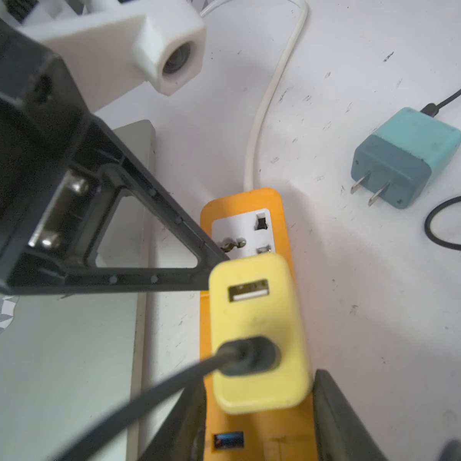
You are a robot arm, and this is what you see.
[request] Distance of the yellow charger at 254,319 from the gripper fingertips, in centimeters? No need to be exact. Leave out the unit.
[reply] 3
